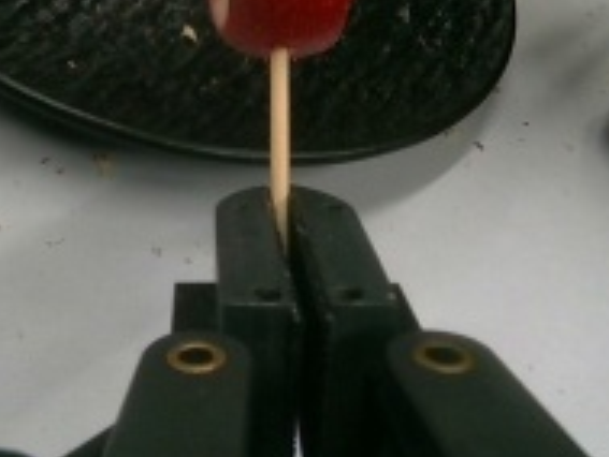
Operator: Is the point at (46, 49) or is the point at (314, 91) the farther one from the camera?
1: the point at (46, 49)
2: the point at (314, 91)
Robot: 2
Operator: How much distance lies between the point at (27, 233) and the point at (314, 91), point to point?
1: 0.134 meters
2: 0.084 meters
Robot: 2
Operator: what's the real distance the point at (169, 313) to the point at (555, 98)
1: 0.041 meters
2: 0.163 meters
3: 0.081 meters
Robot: 2
